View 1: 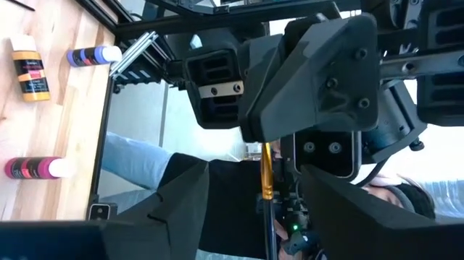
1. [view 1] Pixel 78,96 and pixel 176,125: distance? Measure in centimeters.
About 228.8 centimeters.
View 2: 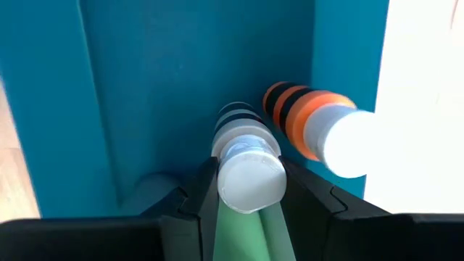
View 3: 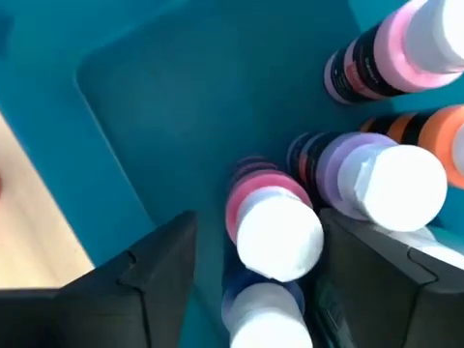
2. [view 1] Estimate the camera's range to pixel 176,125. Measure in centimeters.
About 272.9 centimeters.
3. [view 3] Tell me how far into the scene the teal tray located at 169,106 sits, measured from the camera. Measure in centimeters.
About 18.9 centimeters.
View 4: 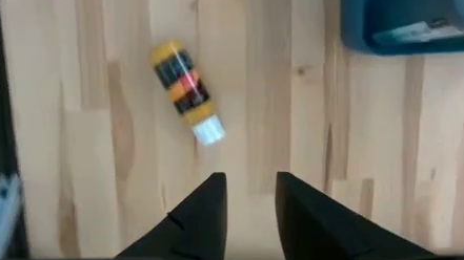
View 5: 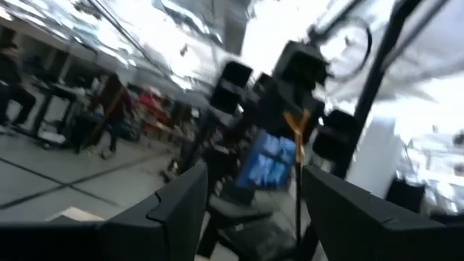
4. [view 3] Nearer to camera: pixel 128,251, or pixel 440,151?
Pixel 128,251.
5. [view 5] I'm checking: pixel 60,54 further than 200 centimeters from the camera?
Yes.
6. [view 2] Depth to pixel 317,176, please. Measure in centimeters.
About 8.4 centimeters.
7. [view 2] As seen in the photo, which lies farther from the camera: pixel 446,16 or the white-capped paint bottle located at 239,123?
Pixel 446,16.
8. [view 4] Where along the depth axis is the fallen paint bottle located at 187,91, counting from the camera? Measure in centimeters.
About 30.2 centimeters.
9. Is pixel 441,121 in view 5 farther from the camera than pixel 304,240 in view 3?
Yes.
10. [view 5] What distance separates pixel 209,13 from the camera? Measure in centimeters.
About 377.4 centimeters.
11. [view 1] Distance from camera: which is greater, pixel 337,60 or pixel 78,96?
Pixel 78,96.
